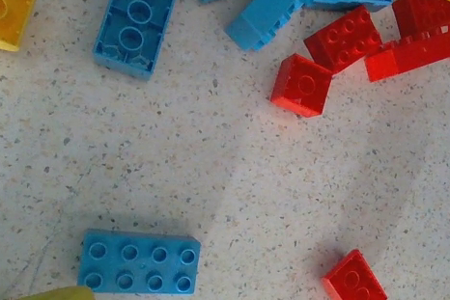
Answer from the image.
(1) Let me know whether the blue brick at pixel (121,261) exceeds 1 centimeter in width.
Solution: Yes
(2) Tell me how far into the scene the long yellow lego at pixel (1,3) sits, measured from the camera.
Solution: Around 18.1 centimeters.
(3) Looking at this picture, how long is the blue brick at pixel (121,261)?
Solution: Looks like 6.2 centimeters.
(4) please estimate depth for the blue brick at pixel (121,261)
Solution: About 20.7 centimeters from the camera.
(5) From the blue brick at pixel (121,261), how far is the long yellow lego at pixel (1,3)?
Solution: About 14.2 centimeters.
